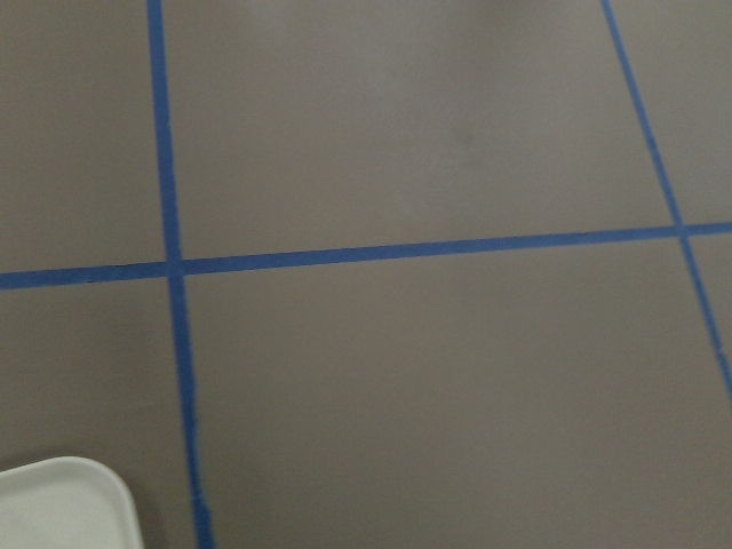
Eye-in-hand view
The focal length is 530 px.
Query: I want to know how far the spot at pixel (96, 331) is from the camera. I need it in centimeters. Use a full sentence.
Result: In this image, the depth of the spot at pixel (96, 331) is roughly 30.8 centimeters.
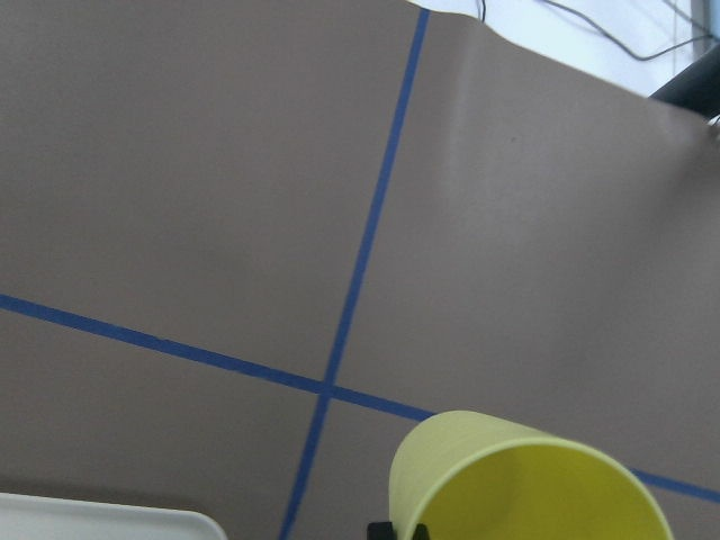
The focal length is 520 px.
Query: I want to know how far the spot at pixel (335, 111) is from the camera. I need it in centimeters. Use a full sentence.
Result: In this image, the depth of the spot at pixel (335, 111) is roughly 51.3 centimeters.
